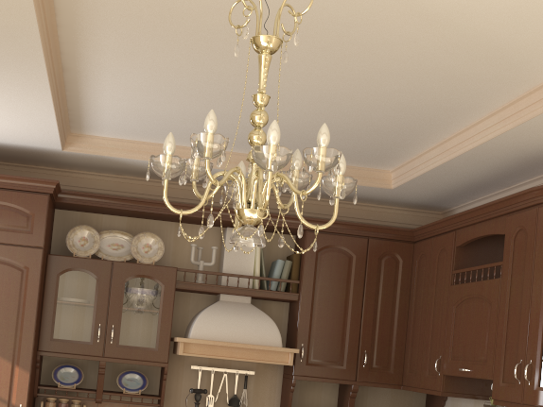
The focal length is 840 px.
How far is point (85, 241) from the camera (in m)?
5.249
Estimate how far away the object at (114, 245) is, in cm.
535.7
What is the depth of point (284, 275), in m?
5.416
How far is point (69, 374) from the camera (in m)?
5.272
